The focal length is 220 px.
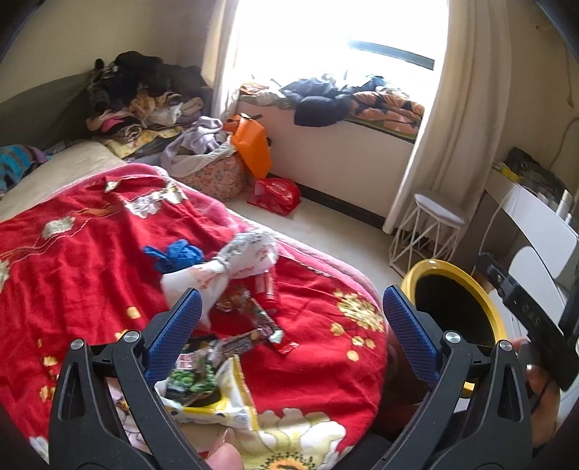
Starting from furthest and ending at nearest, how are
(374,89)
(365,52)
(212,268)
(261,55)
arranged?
(261,55) → (365,52) → (374,89) → (212,268)

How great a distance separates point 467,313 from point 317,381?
37.1cm

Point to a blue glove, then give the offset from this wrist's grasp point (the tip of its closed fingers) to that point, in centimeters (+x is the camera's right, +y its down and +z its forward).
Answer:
(173, 254), offset (-15.6, -0.3, 14.3)

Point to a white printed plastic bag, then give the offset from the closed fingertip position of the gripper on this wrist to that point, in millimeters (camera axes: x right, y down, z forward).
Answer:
[231,264], offset (-67, 4, 122)

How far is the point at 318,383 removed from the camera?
0.20m

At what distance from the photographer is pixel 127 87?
0.98 m

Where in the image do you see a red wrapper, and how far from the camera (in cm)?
(265, 290), 27.1 cm

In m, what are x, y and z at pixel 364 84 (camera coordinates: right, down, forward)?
(0.502, -0.976, 1.200)

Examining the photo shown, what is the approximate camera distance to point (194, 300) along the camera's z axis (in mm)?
100

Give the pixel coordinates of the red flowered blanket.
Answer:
[90,253]

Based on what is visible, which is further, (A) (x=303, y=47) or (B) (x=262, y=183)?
(A) (x=303, y=47)

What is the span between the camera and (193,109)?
4.741 feet

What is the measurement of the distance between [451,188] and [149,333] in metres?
1.43

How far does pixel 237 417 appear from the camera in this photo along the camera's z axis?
13.2 centimetres

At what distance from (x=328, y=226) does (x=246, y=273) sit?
1202mm

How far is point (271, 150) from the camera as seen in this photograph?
164.6cm

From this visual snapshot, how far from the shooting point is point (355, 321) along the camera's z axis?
27.4cm

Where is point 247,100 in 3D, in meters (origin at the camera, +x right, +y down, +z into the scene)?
(-0.334, -1.047, 1.559)

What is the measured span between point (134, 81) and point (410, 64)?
221.8 centimetres

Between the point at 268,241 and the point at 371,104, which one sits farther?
the point at 371,104

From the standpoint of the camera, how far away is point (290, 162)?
1.63 meters
